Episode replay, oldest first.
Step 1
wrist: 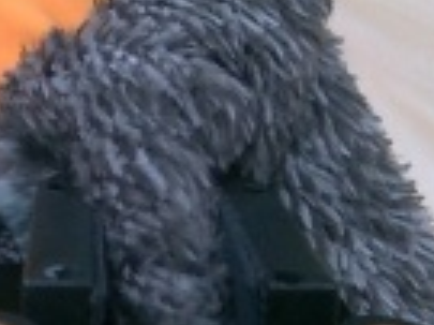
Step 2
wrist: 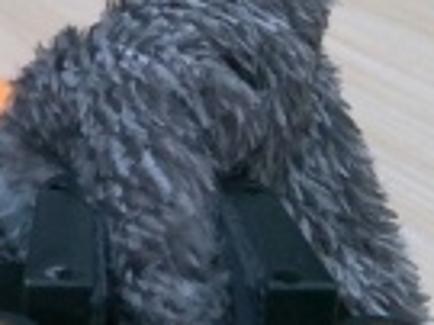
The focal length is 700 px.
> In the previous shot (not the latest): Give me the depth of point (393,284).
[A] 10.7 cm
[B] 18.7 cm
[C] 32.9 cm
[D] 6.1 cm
A
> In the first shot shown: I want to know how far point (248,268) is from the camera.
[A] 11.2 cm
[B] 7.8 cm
B
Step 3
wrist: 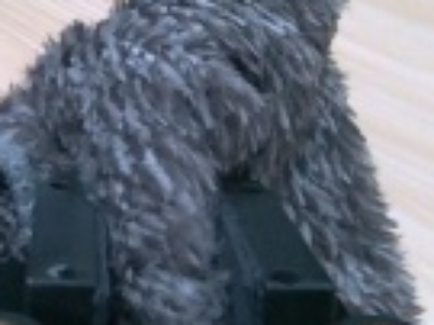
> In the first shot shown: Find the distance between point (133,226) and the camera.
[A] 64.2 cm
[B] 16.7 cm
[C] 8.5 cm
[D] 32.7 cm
C
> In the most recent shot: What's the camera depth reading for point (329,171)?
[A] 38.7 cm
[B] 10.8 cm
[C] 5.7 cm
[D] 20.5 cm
B
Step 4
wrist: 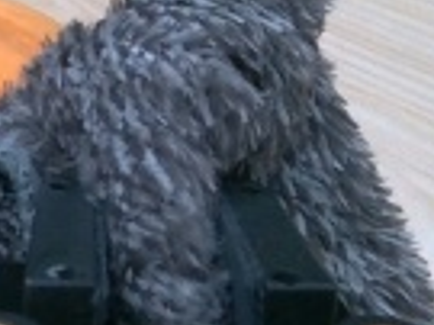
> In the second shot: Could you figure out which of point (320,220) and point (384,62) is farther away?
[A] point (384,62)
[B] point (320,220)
A
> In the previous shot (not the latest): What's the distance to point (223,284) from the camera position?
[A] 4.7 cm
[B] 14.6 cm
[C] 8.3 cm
C
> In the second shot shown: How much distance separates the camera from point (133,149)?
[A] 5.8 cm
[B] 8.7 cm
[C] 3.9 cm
B
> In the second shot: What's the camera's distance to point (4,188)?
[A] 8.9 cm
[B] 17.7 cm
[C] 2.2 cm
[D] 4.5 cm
A
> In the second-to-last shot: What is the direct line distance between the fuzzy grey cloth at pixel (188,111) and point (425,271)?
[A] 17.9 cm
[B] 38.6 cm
A
